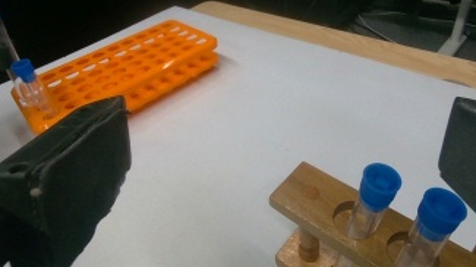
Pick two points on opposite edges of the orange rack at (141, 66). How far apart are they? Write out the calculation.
Actual span: about 23.8 cm
Opposite edges: (26, 118), (214, 39)
Span in the image = sqrt((214 - 26)^2 + (118 - 39)^2) = 204 px
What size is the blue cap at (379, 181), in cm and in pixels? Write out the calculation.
Actual span: about 2.0 cm
Opposite edges: (367, 204), (389, 165)
Span in the image = sqrt((389 - 367)^2 + (204 - 165)^2) = 45 px
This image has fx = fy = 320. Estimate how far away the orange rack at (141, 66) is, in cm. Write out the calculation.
Depth = focal length * actual span / span in the image = 320 * 23.8 / 204 = 37.3 cm
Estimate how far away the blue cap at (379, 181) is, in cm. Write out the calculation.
Depth = focal length * actual span / span in the image = 320 * 2.0 / 45 = 14.2 cm
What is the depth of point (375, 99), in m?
0.377
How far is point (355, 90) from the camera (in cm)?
39.5
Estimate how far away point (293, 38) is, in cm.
56.0
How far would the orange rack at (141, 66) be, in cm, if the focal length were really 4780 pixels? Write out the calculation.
Depth = focal length * actual span / span in the image = 4780 * 23.8 / 204 = 557.7 cm
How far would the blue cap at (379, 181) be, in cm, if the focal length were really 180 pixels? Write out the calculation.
Depth = focal length * actual span / span in the image = 180 * 2.0 / 45 = 8.0 cm
